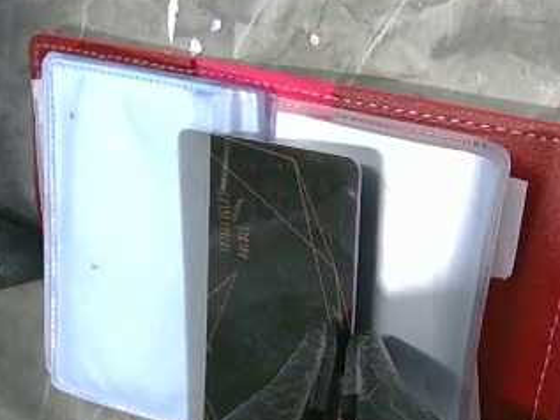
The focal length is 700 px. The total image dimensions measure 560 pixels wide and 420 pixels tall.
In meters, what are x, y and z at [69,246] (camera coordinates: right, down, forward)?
(-0.058, 0.011, 0.204)

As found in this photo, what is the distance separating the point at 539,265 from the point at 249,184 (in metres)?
0.069

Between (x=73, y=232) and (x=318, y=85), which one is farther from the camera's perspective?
(x=73, y=232)

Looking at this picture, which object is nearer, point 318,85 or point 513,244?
point 513,244

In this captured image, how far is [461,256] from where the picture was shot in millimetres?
132

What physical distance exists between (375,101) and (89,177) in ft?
0.296

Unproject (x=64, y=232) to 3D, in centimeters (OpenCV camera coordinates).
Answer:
(-5.9, 0.7, 20.3)

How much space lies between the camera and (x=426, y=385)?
0.466 feet

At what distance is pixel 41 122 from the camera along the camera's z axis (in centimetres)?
20.5

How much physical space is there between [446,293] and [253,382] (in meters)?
0.063

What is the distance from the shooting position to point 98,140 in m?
0.194

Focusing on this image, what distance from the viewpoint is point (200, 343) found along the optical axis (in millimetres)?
185

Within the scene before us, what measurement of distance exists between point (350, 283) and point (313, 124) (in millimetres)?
35

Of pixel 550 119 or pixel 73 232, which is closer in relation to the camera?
pixel 550 119

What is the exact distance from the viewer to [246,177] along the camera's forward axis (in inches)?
6.43

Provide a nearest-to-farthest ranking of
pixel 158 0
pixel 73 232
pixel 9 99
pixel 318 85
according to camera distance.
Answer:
pixel 318 85 < pixel 158 0 < pixel 73 232 < pixel 9 99

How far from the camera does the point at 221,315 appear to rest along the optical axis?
17.7 cm

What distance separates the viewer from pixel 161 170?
0.184 meters

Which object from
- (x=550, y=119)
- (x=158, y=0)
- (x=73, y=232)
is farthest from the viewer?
(x=73, y=232)

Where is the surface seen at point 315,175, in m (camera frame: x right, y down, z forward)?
(0.008, -0.007, 0.149)

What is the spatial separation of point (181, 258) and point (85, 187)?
0.037 meters

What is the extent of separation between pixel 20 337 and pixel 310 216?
0.145 metres

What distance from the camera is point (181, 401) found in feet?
0.642
